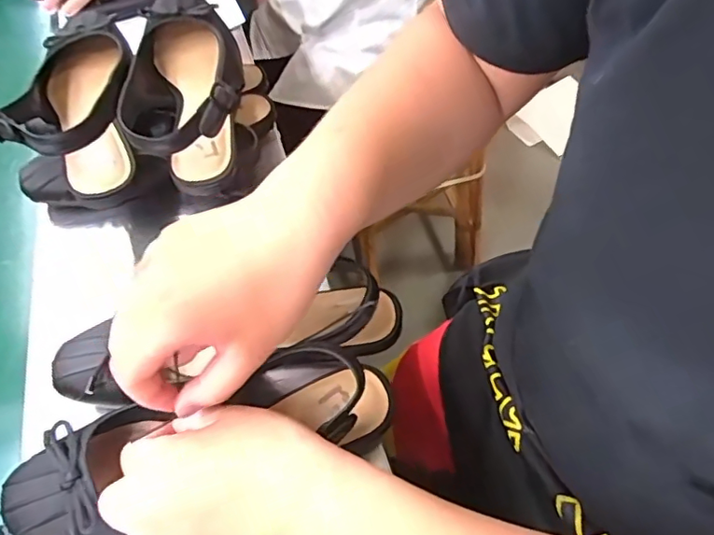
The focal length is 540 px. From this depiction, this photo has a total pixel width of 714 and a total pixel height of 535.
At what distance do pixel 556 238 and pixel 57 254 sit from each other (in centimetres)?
45.9

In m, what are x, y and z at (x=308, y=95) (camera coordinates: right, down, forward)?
(-0.082, -0.291, 0.931)

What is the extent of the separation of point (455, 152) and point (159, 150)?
237mm

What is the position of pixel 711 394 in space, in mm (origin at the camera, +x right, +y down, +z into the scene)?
(167, 60, 252)

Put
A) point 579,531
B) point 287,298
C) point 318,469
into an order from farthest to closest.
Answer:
point 579,531 → point 287,298 → point 318,469

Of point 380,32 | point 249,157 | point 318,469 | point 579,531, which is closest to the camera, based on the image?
point 318,469

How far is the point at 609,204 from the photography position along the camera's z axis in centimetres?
28.5

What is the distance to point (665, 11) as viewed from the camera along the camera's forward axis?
218 mm

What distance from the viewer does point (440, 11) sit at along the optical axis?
1.304 ft

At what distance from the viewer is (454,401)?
504mm

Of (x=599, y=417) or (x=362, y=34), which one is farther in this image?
(x=362, y=34)

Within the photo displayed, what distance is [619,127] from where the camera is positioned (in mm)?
260

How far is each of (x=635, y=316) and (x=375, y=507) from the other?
0.168m

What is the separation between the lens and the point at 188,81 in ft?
1.849

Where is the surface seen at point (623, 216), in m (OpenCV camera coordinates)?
(0.137, -0.026, 0.278)

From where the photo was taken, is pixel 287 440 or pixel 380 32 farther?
pixel 380 32

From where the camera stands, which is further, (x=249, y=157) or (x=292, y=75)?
(x=292, y=75)

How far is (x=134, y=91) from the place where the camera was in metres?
0.507

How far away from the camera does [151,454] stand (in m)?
0.291

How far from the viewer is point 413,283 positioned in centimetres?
135.8

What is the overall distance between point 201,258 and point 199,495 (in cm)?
12.0

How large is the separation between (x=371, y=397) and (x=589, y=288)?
15.3cm

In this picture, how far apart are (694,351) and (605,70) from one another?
14.2cm
